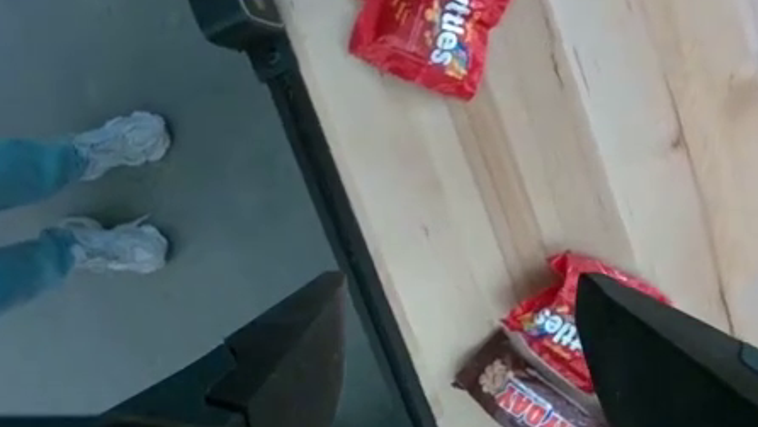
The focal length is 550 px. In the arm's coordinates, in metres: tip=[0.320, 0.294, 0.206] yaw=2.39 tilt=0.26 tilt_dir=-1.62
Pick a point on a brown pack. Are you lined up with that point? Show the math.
Brown pack: pixel (539, 407)
Going straight down, the gripper lands at: (508, 185)
Offset right in the picture ~ 0.021 m
Offset up in the picture ~ -0.120 m
Picture right, in the arm's axes = (cos(yaw), sin(yaw)) = (cos(2.39), sin(2.39)) = (-0.731, 0.683)
Picture up, in the arm's axes = (-sin(yaw), cos(yaw)) = (-0.683, -0.731)
Move = offset right * picture right + offset up * picture up = 0.021 * (-0.731, 0.683) + (-0.120) * (-0.683, -0.731) = (0.067, 0.102) m
New position = tip + move = (0.320, 0.294) + (0.067, 0.102) = (0.387, 0.396) m
Distance to move = sqrt(0.067**2 + 0.102**2) = 0.122 m
Lined up (within 0.02 m)? 0.122 >= 0.02, so no
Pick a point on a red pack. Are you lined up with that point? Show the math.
Red pack: pixel (554, 324)
Going straight down, the gripper lands at: (508, 185)
Offset right in the picture ~ 0.028 m
Offset up in the picture ~ -0.071 m
Picture right, in the arm's axes = (cos(yaw), sin(yaw)) = (cos(2.39), sin(2.39)) = (-0.731, 0.683)
Picture up, in the arm's axes = (-sin(yaw), cos(yaw)) = (-0.683, -0.731)
Move = offset right * picture right + offset up * picture up = 0.028 * (-0.731, 0.683) + (-0.071) * (-0.683, -0.731) = (0.028, 0.071) m
New position = tip + move = (0.320, 0.294) + (0.028, 0.071) = (0.348, 0.365) m
Distance to move = sqrt(0.028**2 + 0.071**2) = 0.076 m
Lined up (within 0.02 m)? 0.076 >= 0.02, so no
